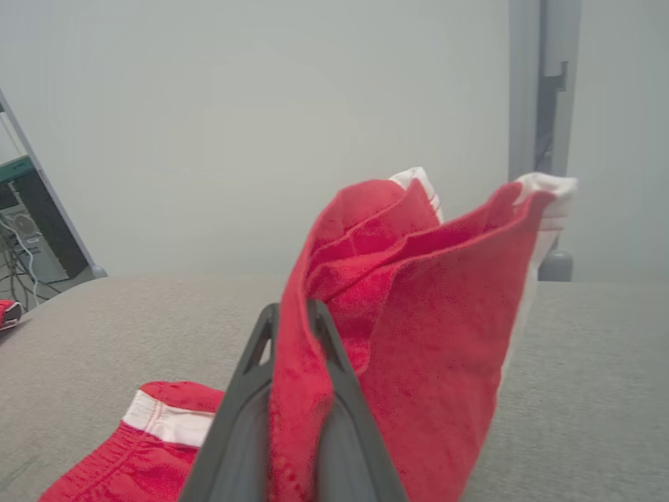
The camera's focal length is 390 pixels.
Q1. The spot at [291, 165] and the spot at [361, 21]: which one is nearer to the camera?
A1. the spot at [361, 21]

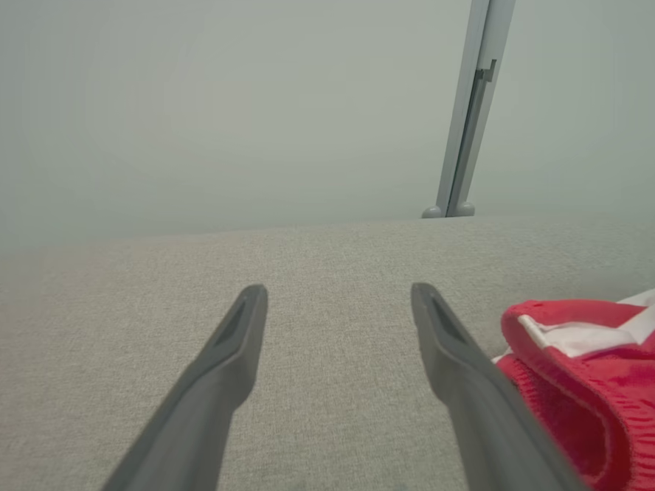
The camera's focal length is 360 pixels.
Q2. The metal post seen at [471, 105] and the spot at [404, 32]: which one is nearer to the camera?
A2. the spot at [404, 32]

